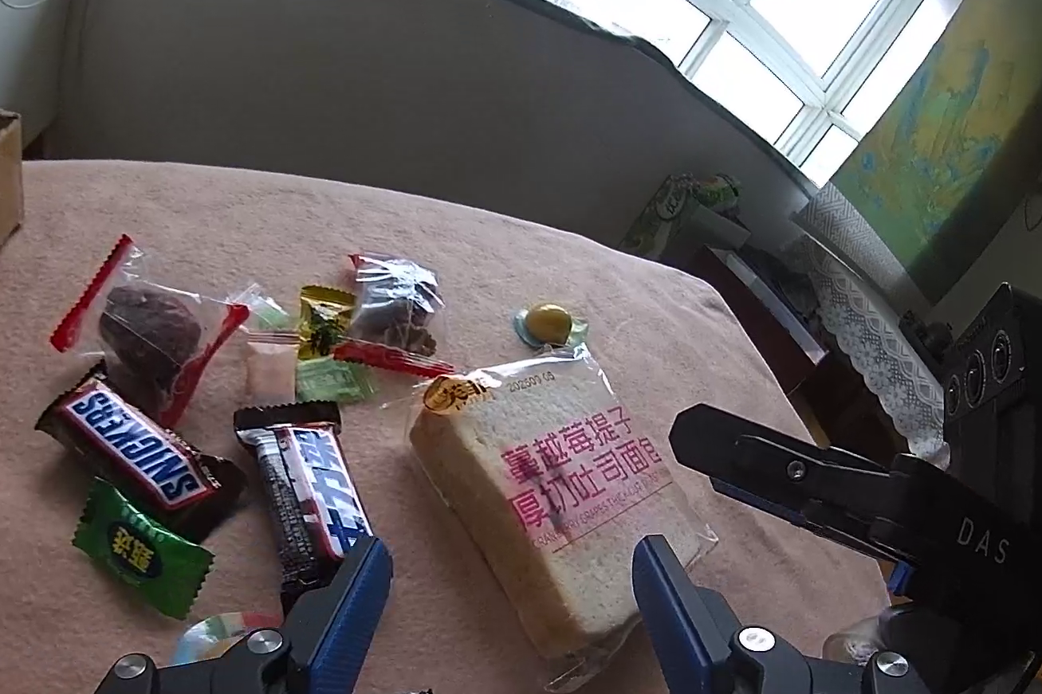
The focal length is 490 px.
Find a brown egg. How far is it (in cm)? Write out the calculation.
Pixel: (547, 320)
Edges: (524, 318), (572, 328)
Size in pixels = √((572 - 524)² + (328 - 318)²) = 49 px
Real size ≈ 2.8 cm
Depth = focal length × real size / size in pixels = 490 × 2.8 / 49 = 28.0 cm
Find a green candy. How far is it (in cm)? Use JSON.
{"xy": [157, 562], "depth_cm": 11.0}
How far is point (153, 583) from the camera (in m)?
0.11
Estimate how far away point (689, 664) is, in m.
0.08
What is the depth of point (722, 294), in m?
0.81
